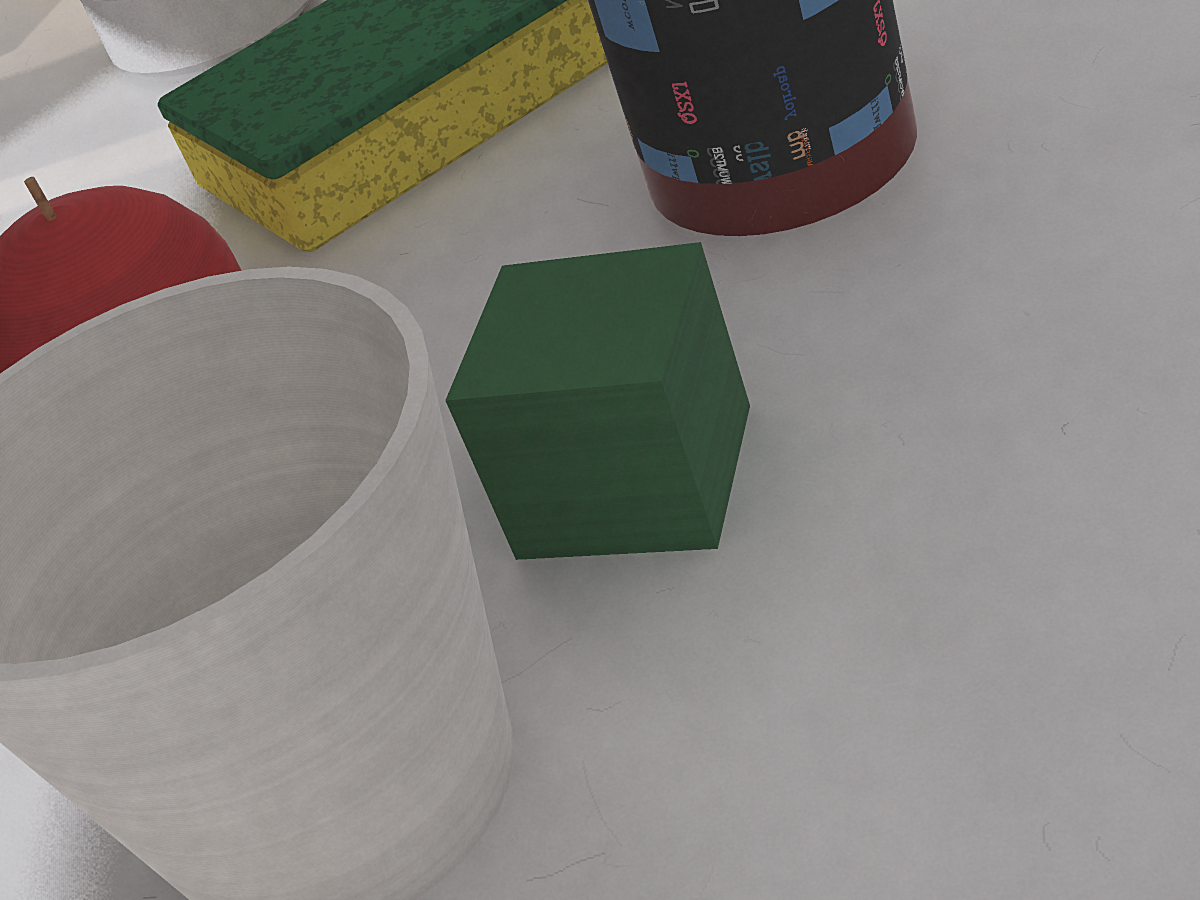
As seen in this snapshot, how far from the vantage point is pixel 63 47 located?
0.632 metres

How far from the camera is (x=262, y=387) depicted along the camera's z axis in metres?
0.302

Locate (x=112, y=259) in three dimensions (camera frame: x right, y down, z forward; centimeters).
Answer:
(-10.6, -4.1, 37.4)

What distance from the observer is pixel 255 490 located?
1.027 ft

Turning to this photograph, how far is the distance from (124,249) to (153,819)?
6.29 inches

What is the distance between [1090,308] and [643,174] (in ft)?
0.408

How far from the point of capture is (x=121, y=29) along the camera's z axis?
1.873 feet

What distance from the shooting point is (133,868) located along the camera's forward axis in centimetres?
31.1

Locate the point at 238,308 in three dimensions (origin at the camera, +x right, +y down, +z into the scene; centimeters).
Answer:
(-6.2, -2.4, 29.4)

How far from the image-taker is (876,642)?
11.86 inches

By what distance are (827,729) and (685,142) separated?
161mm

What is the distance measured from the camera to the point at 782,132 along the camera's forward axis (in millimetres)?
390

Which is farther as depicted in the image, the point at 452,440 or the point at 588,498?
the point at 452,440

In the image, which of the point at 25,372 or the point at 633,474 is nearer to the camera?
the point at 25,372

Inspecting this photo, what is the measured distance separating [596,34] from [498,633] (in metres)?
0.221

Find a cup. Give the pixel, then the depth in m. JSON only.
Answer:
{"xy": [302, 668], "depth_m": 0.240}

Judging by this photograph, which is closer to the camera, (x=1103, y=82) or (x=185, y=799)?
(x=185, y=799)

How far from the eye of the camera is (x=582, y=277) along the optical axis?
337 mm
